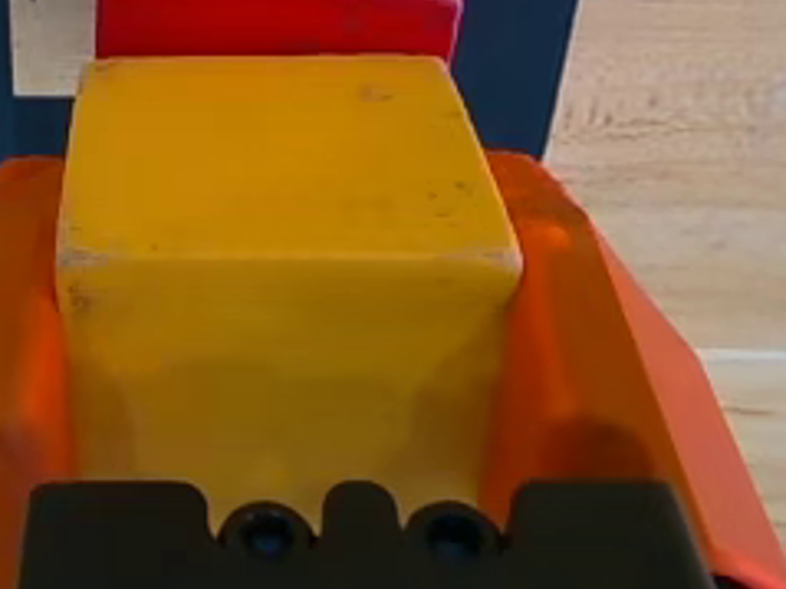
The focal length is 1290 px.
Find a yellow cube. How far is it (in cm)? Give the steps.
Location: (291, 258)
Endpoints: (60, 287), (514, 287)
Apparent size = 514 - 60 = 454 px
Physical size: about 4.1 cm
Distance = focal length * physical size / apparent size = 1290 * 4.1 / 454 = 11.6 cm
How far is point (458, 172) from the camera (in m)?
0.125
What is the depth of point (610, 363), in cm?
10.7
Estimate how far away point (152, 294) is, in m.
0.118
